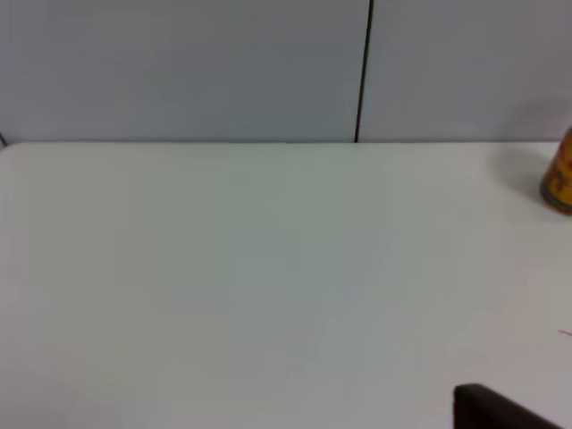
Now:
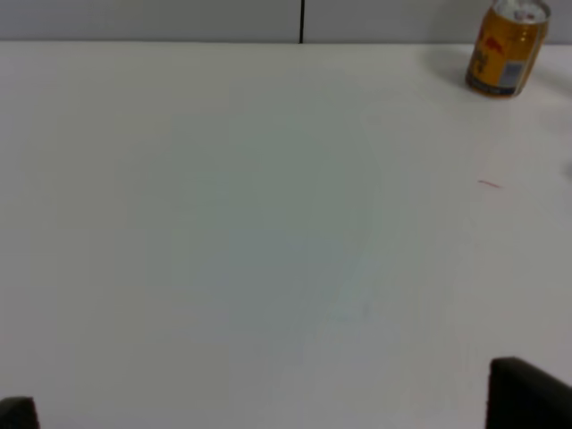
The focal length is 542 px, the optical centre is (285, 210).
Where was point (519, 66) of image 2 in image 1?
out of view
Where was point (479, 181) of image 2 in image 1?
out of view
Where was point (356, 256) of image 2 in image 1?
out of view
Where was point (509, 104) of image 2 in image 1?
out of view
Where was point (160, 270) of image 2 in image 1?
out of view
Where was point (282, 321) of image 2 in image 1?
out of view
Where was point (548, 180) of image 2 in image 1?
out of view
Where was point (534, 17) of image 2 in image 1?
out of view
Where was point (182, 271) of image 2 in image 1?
out of view
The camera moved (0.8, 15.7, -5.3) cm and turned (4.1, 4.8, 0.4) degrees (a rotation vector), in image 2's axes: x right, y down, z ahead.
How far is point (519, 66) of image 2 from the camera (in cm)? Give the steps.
Match in image 1: out of view, so can't triangulate
Depth: about 51.4 cm
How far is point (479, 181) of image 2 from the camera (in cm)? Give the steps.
Match in image 1: out of view, so can't triangulate
Depth: about 45.7 cm
